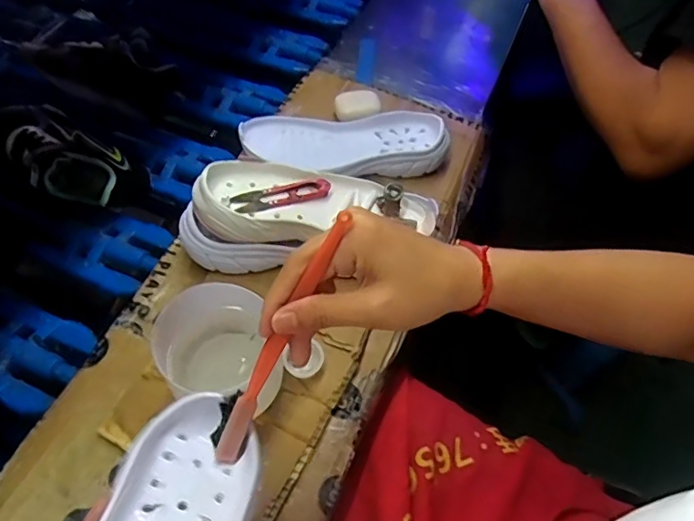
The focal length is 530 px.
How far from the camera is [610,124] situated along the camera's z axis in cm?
57.9

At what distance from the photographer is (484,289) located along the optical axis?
0.309 m

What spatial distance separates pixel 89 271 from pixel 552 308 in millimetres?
476

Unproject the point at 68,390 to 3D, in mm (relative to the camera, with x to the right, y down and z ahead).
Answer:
(-245, 115, 469)

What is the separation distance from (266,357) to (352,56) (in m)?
0.584

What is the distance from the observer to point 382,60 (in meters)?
0.762

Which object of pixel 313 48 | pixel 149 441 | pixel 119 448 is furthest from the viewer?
pixel 313 48

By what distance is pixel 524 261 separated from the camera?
33.0 cm

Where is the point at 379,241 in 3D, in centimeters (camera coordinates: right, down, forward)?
(1.7, -1.0, 28.5)

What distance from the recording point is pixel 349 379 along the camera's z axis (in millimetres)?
483

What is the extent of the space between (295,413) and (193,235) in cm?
19.0

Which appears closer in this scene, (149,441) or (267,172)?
(149,441)

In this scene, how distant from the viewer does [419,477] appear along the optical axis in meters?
0.478

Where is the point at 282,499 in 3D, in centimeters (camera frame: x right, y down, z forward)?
(-5.1, 19.0, 42.3)

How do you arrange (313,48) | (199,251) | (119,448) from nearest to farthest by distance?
(119,448)
(199,251)
(313,48)

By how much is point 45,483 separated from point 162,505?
204 millimetres

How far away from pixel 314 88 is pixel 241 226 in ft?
1.044

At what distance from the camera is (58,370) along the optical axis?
511 millimetres

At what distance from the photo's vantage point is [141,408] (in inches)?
17.75

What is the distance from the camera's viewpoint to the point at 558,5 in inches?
25.21

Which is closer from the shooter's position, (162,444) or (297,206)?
(162,444)

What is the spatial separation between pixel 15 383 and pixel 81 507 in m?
0.163

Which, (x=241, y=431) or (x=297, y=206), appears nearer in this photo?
(x=241, y=431)
